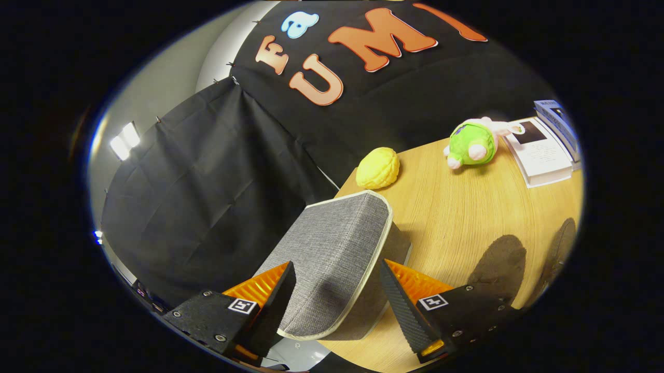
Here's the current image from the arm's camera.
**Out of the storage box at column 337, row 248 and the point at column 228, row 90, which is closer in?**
storage box at column 337, row 248

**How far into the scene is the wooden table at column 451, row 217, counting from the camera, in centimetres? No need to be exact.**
30

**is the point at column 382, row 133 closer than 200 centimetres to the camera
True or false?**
True

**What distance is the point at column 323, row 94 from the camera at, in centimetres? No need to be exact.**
75

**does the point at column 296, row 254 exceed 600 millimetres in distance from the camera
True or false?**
False

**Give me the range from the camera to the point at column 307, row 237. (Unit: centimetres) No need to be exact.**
28

